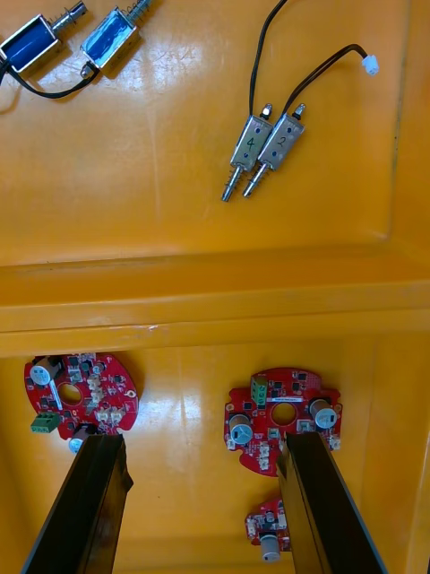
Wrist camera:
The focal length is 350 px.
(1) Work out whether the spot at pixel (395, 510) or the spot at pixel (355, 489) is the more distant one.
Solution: spot at pixel (355, 489)
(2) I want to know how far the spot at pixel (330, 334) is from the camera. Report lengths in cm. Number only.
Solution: 18.7
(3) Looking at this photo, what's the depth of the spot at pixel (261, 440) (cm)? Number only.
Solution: 27.3
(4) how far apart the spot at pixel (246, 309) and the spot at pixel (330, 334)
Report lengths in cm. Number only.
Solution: 4.7
